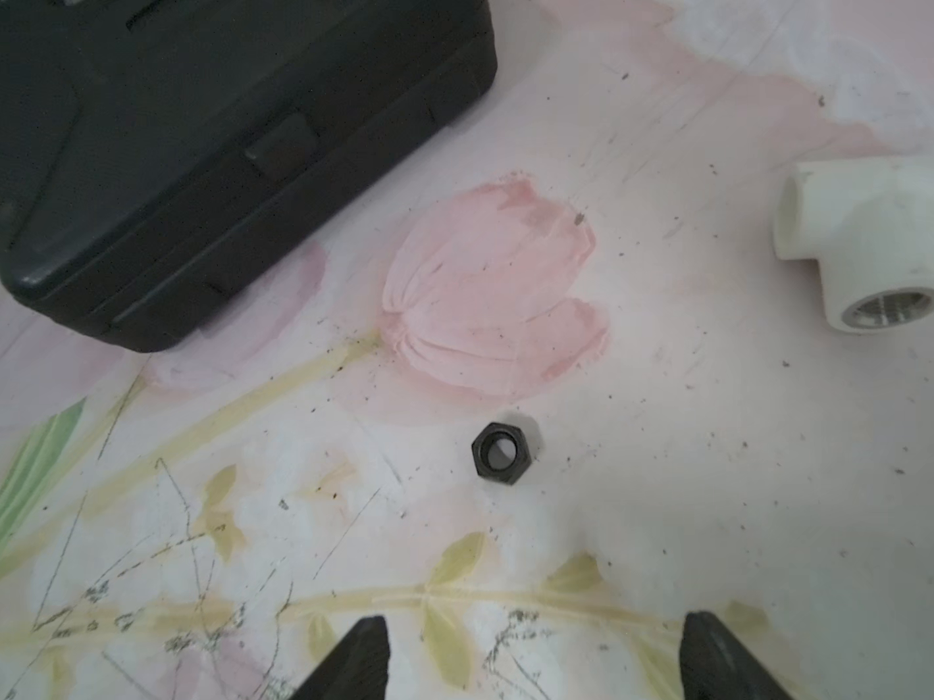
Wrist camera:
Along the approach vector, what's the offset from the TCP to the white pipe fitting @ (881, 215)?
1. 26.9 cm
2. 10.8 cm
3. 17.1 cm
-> 2.
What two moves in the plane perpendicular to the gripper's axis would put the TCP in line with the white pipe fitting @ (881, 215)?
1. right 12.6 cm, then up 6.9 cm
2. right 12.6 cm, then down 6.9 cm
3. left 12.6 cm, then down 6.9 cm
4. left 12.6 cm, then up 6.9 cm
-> 1.
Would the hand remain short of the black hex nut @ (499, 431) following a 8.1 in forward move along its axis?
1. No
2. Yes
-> 1.
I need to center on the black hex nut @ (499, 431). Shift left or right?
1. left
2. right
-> 1.
